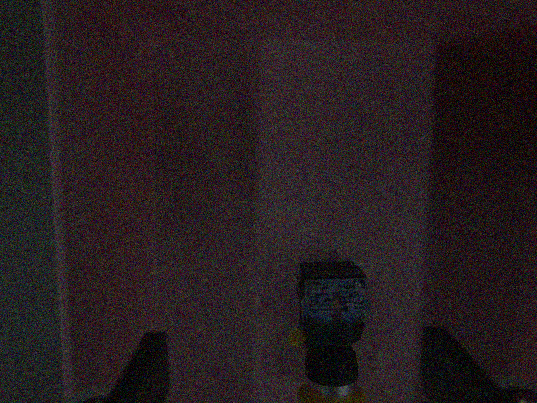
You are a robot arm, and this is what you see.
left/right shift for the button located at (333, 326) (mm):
right by 24
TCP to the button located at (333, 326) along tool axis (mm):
51
